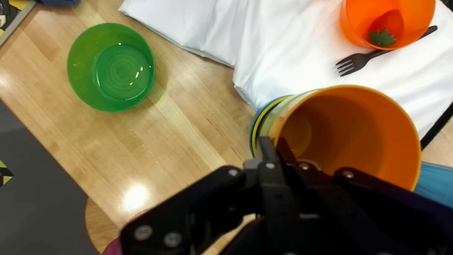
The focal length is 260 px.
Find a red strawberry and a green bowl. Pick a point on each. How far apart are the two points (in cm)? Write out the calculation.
Red strawberry: at (386, 30), depth ≈ 34.8 cm
Green bowl: at (110, 59), depth ≈ 39.6 cm
Gap across the image ≈ 39.2 cm
Depth gap = 39.6 − 34.8 = 4.8 cm
Straight-line distance = √(gap across the image² + depth gap²) = √(39.2² + 4.8²) = 39.5 cm
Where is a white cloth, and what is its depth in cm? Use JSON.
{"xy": [277, 39], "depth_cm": 39.2}
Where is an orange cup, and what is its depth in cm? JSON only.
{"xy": [361, 11], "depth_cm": 38.0}
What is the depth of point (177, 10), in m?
0.391
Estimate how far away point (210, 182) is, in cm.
11.0
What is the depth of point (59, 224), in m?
1.474
